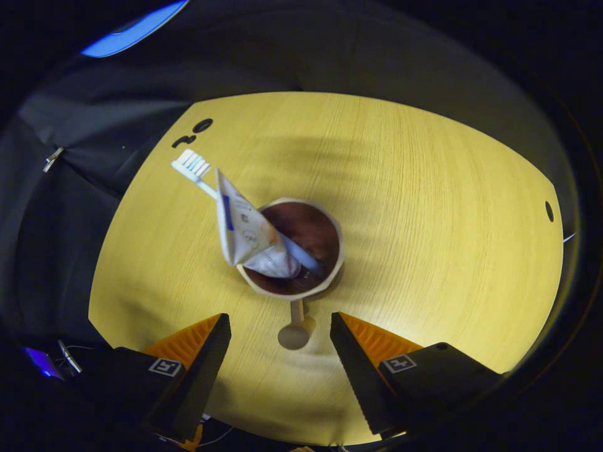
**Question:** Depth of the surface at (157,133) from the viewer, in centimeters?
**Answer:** 45.9 centimeters.

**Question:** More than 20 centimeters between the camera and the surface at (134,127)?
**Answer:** Yes.

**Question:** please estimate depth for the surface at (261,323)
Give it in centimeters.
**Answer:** 22.8 centimeters.

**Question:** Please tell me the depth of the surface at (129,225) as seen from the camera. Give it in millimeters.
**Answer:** 314 millimeters.

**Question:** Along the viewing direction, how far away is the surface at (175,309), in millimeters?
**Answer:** 250 millimeters.

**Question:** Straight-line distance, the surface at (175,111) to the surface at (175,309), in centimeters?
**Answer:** 58.7 centimeters.

